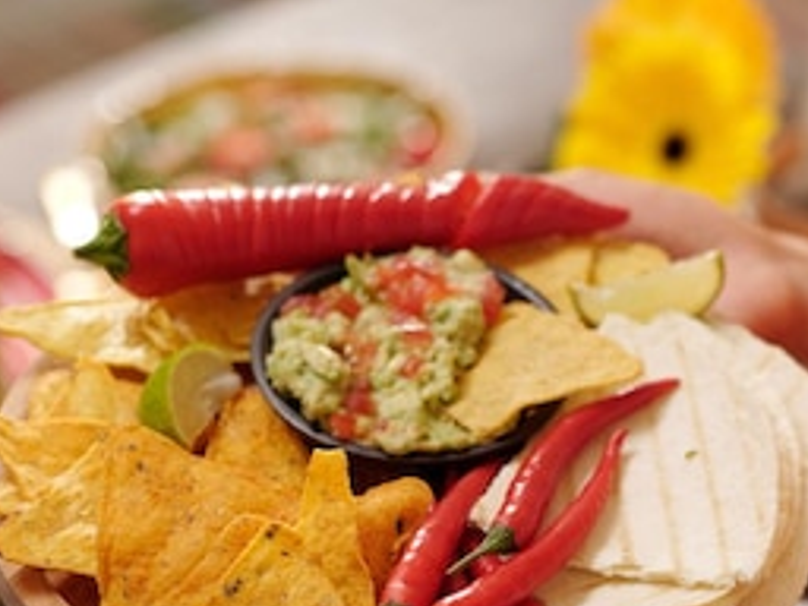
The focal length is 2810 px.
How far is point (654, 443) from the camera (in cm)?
98.2
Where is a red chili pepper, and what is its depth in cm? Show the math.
Location: (323, 222)
Endpoints: (83, 247), (620, 209)
Span in the image = √((620 - 83)² + (247 - 209)²) = 538 px
True span ≈ 19.6 cm
Distance = focal length · true span / span in the image = 2810 · 19.6 / 538 = 102.4 cm
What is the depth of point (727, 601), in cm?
93.6
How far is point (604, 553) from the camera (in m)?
0.951
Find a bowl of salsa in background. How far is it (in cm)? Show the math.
Location: (279, 130)
Endpoints: (93, 137), (465, 121)
Span in the image = √((465 - 93)² + (137 - 121)²) = 372 px
True span ≈ 20.4 cm
Distance = focal length · true span / span in the image = 2810 · 20.4 / 372 = 154.1 cm
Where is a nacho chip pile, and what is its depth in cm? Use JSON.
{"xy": [209, 547], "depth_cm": 92.7}
